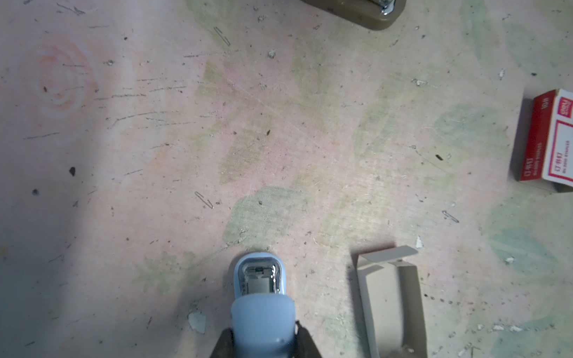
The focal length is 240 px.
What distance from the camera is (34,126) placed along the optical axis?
114 mm

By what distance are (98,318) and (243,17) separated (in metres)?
0.174

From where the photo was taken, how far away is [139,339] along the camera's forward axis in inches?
4.48

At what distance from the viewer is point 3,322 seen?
0.102 metres

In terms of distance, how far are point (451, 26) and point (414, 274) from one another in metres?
0.143

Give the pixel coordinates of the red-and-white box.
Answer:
(554,140)

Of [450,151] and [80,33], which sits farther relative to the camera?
[450,151]

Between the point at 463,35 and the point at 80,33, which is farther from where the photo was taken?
the point at 463,35

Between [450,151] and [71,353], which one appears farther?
[450,151]

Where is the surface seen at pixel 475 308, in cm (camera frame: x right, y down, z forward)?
(11.8, 7.6, 15.4)

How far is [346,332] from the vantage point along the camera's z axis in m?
0.137

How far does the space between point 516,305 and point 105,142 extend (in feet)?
0.869

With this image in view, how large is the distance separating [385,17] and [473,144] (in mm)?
90

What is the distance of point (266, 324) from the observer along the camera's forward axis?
8.1cm

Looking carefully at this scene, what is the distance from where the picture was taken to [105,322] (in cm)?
11.1

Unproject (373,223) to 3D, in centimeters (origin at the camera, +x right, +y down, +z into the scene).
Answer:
(5.1, 2.6, 14.6)

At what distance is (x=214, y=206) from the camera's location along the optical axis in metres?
0.128

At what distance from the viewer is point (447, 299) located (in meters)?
0.151

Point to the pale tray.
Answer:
(390, 300)
